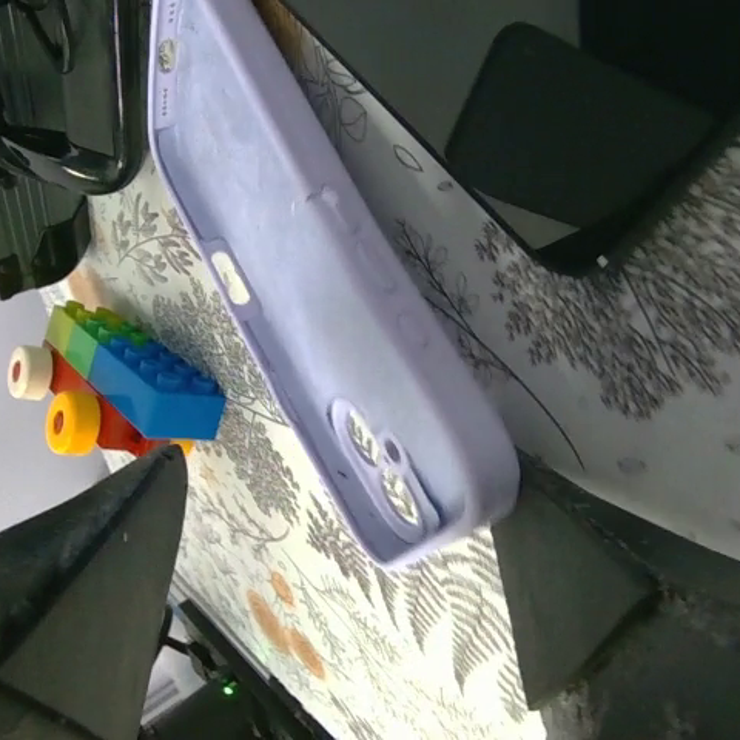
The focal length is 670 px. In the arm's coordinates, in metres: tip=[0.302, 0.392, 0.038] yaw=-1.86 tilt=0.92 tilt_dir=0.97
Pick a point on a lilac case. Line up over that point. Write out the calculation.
Lilac case: pixel (396, 424)
Where the gripper would land: (372, 438)
Error right in the image ~ 0.010 m
Error up in the image ~ 0.012 m
Image right, in the arm's axes = (cos(yaw), sin(yaw)) = (cos(-1.86), sin(-1.86)) = (-0.285, -0.958)
Image up, in the arm's axes = (-sin(yaw), cos(yaw)) = (0.958, -0.285)
Move = error right * image right + error up * image up = 0.010 * (-0.285, -0.958) + 0.012 * (0.958, -0.285) = (0.009, -0.013) m
Target = tip + move = (0.302, 0.392) + (0.009, -0.013) = (0.311, 0.379) m
Distance to move = sqrt(0.009**2 + (-0.013)**2) = 0.016 m
Lined up before the move (within 0.02 m)? 0.016 < 0.02, so yes
